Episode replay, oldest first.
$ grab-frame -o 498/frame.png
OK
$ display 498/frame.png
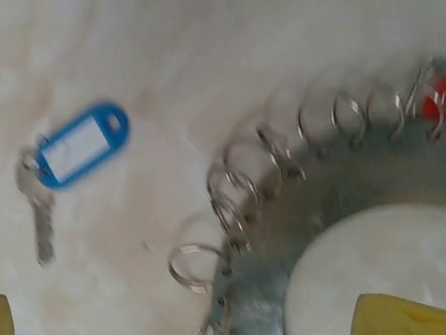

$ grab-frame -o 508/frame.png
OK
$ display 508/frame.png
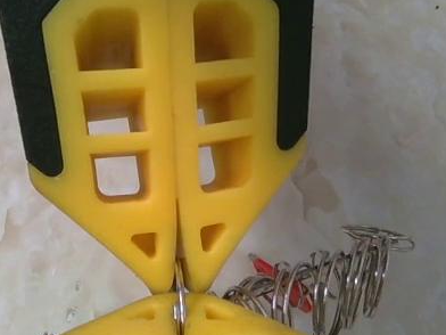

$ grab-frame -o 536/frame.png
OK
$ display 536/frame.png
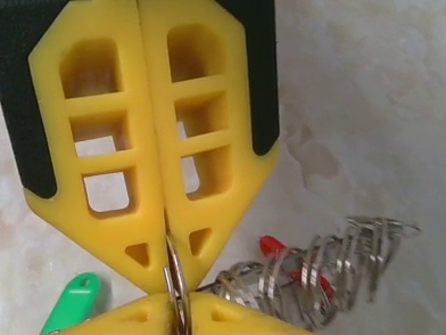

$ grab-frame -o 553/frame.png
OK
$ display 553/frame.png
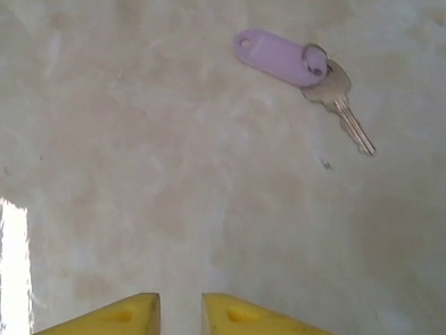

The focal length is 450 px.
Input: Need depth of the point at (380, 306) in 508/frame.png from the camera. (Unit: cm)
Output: 27.1 cm
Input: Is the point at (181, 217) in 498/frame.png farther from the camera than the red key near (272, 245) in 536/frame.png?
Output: Nope
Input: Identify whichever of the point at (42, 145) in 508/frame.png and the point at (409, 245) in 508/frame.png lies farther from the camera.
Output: The point at (409, 245) in 508/frame.png
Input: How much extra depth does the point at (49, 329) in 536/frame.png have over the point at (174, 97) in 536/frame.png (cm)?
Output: 12.5 cm
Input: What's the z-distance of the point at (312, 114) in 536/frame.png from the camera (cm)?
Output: 30.6 cm
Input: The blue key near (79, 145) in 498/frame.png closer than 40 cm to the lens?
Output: Yep
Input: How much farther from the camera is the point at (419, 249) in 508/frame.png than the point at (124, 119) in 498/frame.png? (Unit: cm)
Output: 11.3 cm
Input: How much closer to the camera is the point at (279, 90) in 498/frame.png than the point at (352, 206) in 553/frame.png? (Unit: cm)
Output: 3.9 cm
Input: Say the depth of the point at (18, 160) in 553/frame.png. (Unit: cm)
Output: 19.7 cm
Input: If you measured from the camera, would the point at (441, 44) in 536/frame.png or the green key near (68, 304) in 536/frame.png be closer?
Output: The green key near (68, 304) in 536/frame.png
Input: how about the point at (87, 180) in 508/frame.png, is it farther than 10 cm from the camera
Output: Nope
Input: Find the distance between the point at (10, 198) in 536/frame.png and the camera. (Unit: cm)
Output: 25.2 cm
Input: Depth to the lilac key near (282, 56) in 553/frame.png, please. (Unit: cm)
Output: 22.6 cm
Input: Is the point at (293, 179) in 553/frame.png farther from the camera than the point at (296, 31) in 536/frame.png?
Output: Nope
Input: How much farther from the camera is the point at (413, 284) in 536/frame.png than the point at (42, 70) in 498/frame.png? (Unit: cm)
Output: 6.7 cm
